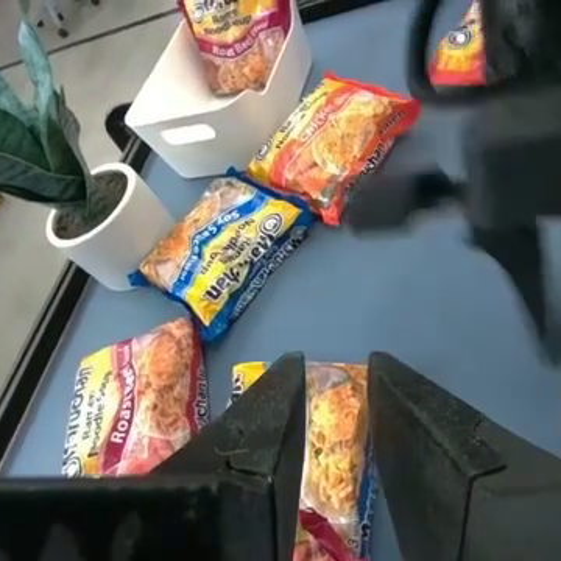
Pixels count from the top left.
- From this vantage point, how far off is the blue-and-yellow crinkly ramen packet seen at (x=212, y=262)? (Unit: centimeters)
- 40.3 centimeters
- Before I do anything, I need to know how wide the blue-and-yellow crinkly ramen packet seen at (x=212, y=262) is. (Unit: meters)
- 0.113 meters
